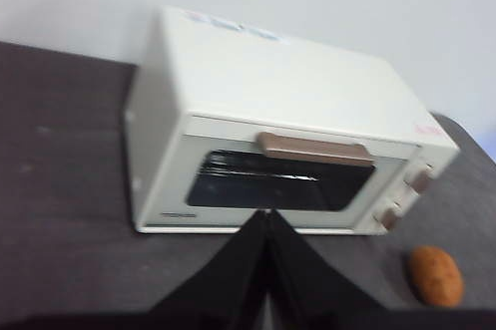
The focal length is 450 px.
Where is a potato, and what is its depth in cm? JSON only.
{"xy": [436, 275], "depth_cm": 60.3}
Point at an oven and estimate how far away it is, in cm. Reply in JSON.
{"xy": [279, 148], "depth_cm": 43.1}
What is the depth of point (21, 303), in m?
0.42
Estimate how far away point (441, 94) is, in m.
1.12
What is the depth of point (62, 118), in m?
0.62
